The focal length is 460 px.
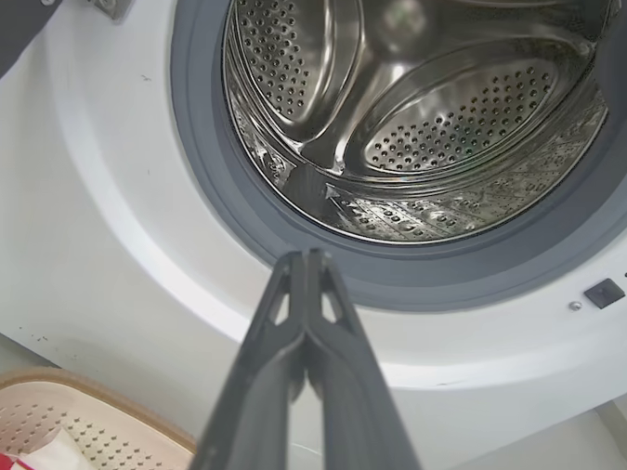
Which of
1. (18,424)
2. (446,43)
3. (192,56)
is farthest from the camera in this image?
(446,43)

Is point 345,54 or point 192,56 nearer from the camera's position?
point 192,56

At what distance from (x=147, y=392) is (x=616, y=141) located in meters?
0.508

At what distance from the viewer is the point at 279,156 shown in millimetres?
733

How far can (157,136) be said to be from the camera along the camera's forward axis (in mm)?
349

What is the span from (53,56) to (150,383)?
34.1 centimetres

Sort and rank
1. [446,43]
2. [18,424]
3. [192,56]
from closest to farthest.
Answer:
[192,56], [18,424], [446,43]

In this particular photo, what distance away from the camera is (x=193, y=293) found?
1.384 ft

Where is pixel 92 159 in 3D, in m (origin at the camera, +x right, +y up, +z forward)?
(-0.174, 0.059, 0.360)

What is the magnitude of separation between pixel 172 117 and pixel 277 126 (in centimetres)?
40.9

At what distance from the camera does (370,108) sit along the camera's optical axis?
0.703m

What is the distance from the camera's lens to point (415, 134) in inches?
28.22

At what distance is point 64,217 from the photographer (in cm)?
38.2

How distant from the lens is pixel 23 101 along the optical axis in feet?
1.071

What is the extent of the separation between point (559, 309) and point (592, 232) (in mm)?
78

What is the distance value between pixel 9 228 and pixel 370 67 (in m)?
0.499

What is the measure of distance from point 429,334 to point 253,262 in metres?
0.173

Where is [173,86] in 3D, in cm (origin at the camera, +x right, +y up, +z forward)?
(-9.9, 10.4, 32.3)

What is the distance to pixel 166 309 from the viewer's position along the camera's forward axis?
425 mm

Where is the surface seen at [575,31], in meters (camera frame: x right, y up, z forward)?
(0.346, 0.270, 0.599)

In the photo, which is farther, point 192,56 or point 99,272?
point 99,272

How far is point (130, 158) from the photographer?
36.4cm

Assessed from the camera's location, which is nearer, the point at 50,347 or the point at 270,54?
the point at 50,347
